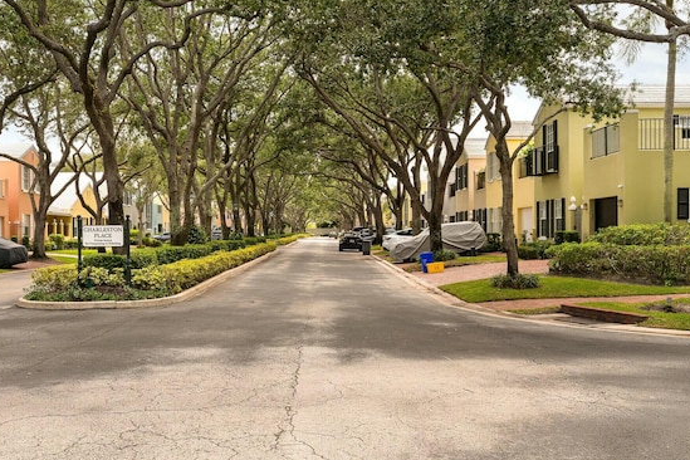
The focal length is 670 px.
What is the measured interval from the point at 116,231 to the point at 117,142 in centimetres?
2808

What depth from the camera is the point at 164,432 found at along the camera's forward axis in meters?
5.44

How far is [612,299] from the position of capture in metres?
15.3

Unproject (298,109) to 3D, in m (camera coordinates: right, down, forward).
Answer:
(-2.24, -5.77, 32.32)

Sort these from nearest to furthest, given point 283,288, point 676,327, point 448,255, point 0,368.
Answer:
point 0,368, point 676,327, point 283,288, point 448,255

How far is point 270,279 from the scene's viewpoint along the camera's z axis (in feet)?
74.2

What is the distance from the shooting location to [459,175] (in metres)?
48.7

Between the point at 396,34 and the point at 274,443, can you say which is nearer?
the point at 274,443

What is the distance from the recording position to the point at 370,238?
53209mm

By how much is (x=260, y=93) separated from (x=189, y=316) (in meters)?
22.5

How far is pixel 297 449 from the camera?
506 centimetres

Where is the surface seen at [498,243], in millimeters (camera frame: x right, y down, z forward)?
(7660, 660, 33875)

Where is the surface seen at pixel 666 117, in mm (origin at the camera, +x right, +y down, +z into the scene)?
(9958, -3483, 21166)

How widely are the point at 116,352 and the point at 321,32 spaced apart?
39.9 ft

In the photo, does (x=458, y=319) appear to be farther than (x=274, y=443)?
Yes

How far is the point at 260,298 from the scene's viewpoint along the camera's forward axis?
16.5 m

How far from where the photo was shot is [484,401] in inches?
261

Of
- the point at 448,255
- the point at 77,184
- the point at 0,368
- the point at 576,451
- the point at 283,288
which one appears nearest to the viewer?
the point at 576,451

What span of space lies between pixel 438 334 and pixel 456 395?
4144 mm

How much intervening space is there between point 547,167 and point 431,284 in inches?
559

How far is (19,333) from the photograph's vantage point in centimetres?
1077

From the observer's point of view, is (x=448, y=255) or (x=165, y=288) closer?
(x=165, y=288)

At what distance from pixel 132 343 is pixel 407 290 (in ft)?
35.3
